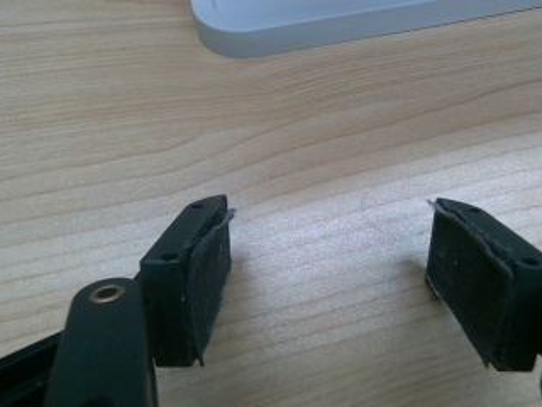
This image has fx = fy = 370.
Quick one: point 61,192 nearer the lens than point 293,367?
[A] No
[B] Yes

A

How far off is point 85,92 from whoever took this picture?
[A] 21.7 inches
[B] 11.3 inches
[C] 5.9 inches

C

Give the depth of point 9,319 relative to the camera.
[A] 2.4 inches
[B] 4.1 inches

B

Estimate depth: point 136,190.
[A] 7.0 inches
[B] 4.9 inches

B

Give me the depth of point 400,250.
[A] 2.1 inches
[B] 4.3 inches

B

